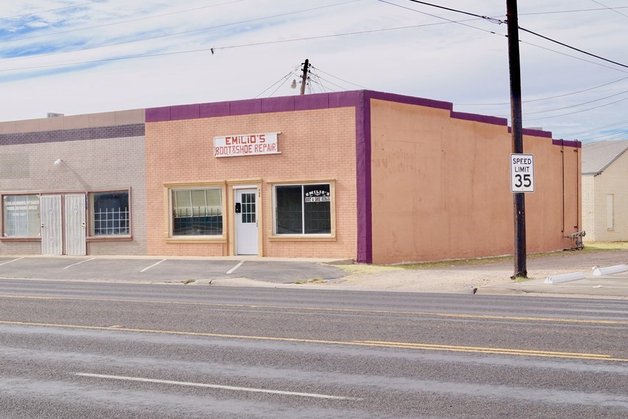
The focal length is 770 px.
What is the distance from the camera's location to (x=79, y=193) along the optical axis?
3009 centimetres

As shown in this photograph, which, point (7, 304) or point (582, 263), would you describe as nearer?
point (7, 304)

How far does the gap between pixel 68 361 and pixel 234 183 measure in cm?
1823

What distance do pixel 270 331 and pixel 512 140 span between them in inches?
434

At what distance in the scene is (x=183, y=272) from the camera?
953 inches

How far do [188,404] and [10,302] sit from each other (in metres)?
10.5

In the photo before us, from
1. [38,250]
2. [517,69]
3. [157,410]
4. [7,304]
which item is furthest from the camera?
[38,250]

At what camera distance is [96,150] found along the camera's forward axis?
97.7 feet

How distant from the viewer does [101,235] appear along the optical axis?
98.2 ft

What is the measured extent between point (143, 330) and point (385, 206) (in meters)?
15.4

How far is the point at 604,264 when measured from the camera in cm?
2568

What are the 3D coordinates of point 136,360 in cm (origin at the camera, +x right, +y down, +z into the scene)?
(-210, 179, 913)

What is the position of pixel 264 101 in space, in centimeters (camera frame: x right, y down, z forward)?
(-172, -372, 2671)

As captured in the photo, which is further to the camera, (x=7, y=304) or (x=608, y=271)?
(x=608, y=271)

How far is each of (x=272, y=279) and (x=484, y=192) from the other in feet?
38.1

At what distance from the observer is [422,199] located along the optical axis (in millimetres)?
27370

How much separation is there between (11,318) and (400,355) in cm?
739

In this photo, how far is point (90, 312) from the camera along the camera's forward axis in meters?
14.0

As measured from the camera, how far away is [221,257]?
27162 millimetres

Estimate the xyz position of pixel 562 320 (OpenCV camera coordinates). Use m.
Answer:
(4.03, 1.80, 12.43)

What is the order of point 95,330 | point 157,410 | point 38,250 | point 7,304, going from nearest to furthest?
point 157,410, point 95,330, point 7,304, point 38,250

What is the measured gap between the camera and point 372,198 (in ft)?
83.8

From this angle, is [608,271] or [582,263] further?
[582,263]
